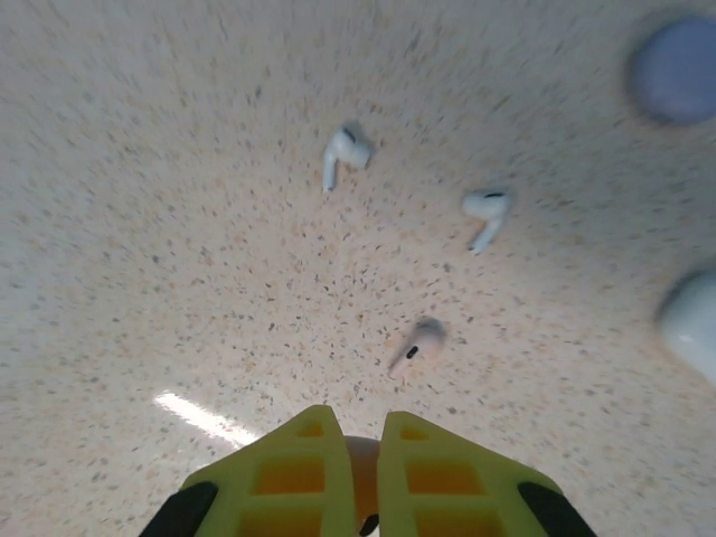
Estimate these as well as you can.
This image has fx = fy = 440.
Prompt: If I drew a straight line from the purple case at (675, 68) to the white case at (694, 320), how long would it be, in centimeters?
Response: Approximately 11.8 cm

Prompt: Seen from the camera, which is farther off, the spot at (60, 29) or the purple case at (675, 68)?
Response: The spot at (60, 29)

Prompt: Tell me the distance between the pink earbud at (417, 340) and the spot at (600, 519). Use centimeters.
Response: Approximately 13.3 cm

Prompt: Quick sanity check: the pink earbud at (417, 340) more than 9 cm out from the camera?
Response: Yes

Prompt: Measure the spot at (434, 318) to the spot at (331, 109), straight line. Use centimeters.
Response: Approximately 12.2 cm

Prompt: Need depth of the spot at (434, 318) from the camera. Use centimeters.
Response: Approximately 22.8 cm

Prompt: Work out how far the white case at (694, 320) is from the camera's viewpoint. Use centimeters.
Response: Approximately 20.2 cm

